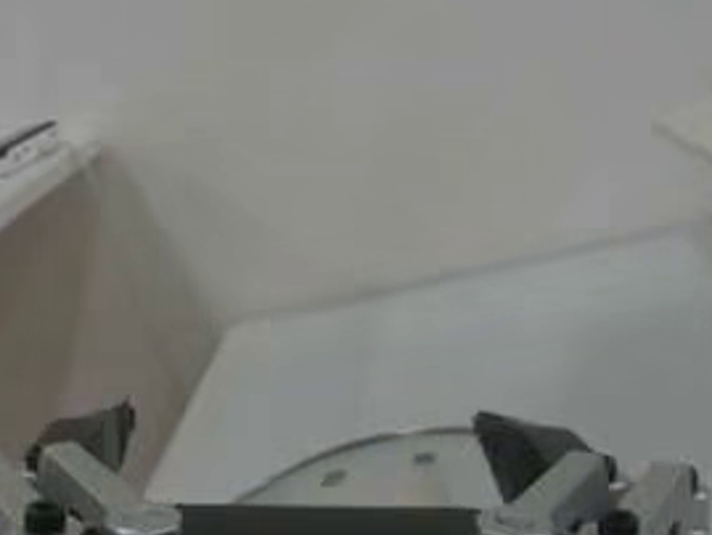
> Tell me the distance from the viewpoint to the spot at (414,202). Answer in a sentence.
The estimated depth of the spot at (414,202) from the camera is 29.5 inches.
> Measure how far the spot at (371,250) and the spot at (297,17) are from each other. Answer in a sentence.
The straight-line distance between the spot at (371,250) and the spot at (297,17) is 8.3 inches.
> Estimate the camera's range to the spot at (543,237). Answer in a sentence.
Measured from the camera, the spot at (543,237) is 29.4 inches away.
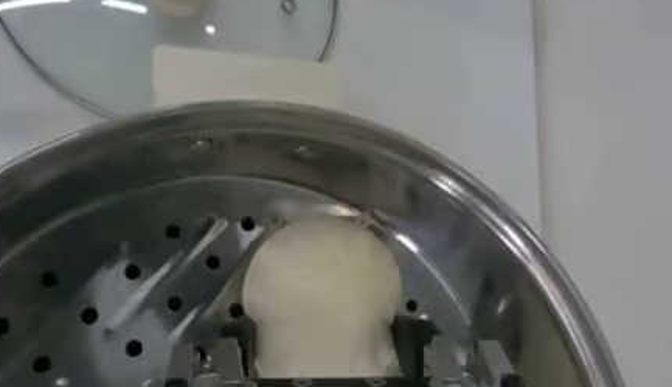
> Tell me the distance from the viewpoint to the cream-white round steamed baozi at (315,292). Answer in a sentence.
The estimated depth of the cream-white round steamed baozi at (315,292) from the camera is 8.6 inches.
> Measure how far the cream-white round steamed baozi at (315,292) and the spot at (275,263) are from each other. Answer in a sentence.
The straight-line distance between the cream-white round steamed baozi at (315,292) and the spot at (275,263) is 0.9 inches.
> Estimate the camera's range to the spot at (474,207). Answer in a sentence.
Measured from the camera, the spot at (474,207) is 8.4 inches away.
